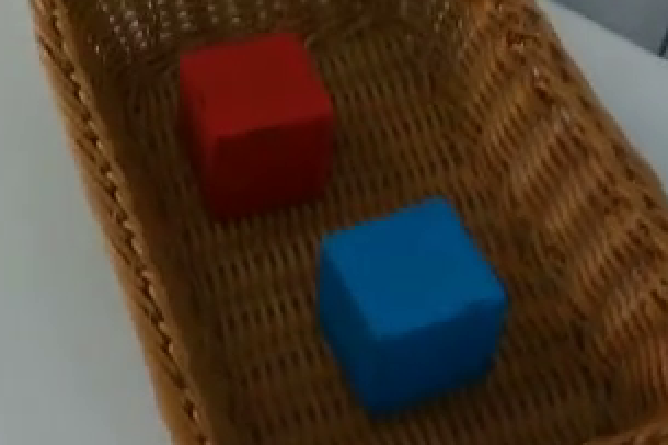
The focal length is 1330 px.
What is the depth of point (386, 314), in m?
0.451
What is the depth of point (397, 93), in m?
0.585
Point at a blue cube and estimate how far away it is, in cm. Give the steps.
Location: (412, 303)
Opposite edges: (376, 220), (446, 391)
Size in the image = sqrt((446 - 376)^2 + (391 - 220)^2) = 185 px
Actual size: about 6.7 cm
Distance from the camera = focal length * actual size / size in the image = 1330 * 6.7 / 185 = 48.2 cm
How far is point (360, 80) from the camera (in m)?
0.590
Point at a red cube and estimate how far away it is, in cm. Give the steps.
Location: (257, 106)
Opposite edges: (239, 39), (277, 206)
Size in the image = sqrt((277 - 239)^2 + (206 - 39)^2) = 171 px
Actual size: about 6.8 cm
Distance from the camera = focal length * actual size / size in the image = 1330 * 6.8 / 171 = 52.9 cm
